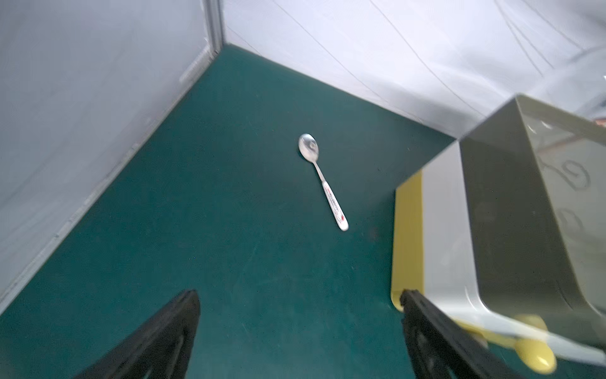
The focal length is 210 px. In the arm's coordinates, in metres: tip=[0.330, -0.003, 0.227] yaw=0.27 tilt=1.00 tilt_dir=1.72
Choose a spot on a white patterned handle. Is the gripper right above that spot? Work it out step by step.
White patterned handle: at (341, 221)
Spot straight below the gripper: (270, 310)
Offset right in the image ≈ 0.106 m
Offset up in the image ≈ 0.116 m
Image right, in the arm's axes = (cos(yaw), sin(yaw)) = (cos(0.27), sin(0.27)) = (0.964, 0.267)
Image up, in the arm's axes = (-sin(yaw), cos(yaw)) = (-0.267, 0.964)
Move = offset right × image right + offset up × image up = 0.106 × (0.964, 0.267) + 0.116 × (-0.267, 0.964) = (0.071, 0.140) m
Target = tip + move = (0.330, -0.003) + (0.071, 0.140) = (0.401, 0.137) m
Distance to move = √(0.071² + 0.140²) = 0.157 m
Lined up (within 0.02 m)? 0.157 ≥ 0.02, so no
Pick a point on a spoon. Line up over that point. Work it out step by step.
Spoon: at (308, 146)
Spot straight below the gripper: (270, 310)
Offset right in the image ≈ 0.051 m
Offset up in the image ≈ 0.245 m
Image right, in the arm's axes = (cos(yaw), sin(yaw)) = (cos(0.27), sin(0.27)) = (0.964, 0.267)
Image up, in the arm's axes = (-sin(yaw), cos(yaw)) = (-0.267, 0.964)
Move = offset right × image right + offset up × image up = 0.051 × (0.964, 0.267) + 0.245 × (-0.267, 0.964) = (-0.016, 0.250) m
Target = tip + move = (0.330, -0.003) + (-0.016, 0.250) = (0.314, 0.247) m
Distance to move = √((-0.016)² + 0.250²) = 0.251 m
Lined up before the move (within 0.02 m)? 0.251 ≥ 0.02, so no
